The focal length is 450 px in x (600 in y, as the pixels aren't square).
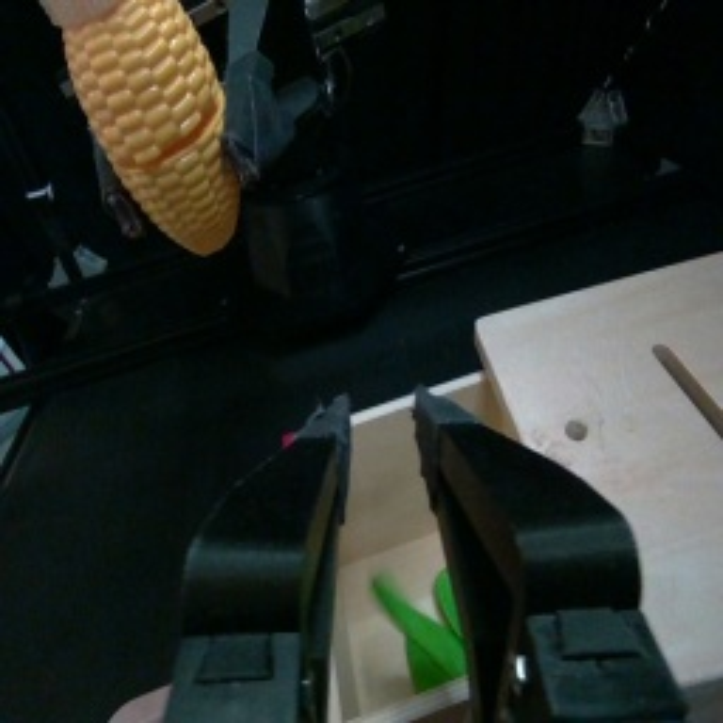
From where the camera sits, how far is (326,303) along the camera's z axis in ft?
1.585

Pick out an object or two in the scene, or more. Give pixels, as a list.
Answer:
- green husk (427, 628)
